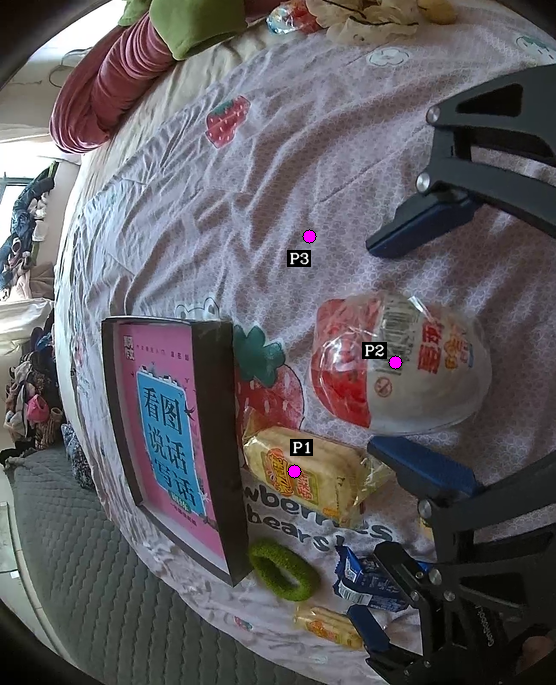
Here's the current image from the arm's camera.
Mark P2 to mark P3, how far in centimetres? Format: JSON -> {"value_cm": 9.8}
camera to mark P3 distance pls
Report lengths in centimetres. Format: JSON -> {"value_cm": 14.2}
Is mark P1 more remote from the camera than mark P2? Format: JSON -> {"value": true}
